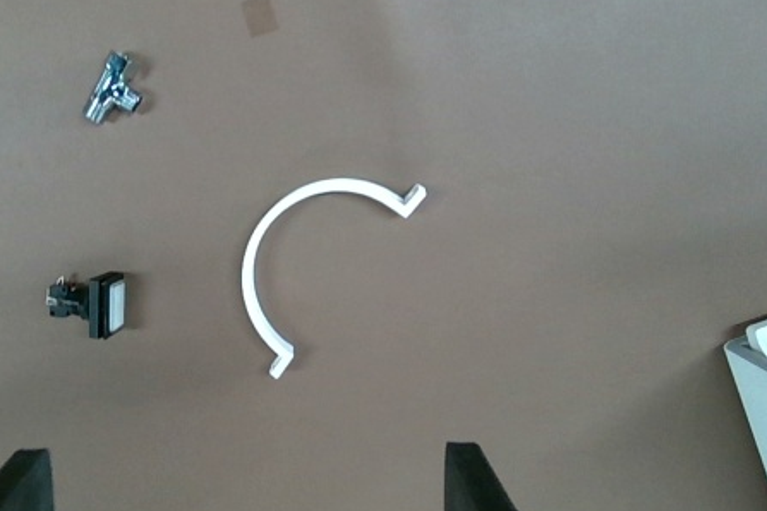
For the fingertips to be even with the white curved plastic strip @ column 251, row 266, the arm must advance 39 cm.
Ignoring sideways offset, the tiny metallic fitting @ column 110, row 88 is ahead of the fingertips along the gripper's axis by 38 cm.
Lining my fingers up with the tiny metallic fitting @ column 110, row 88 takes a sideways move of 14 cm left.
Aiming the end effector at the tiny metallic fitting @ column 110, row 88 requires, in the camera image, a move up.
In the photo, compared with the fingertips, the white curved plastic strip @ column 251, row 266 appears higher.
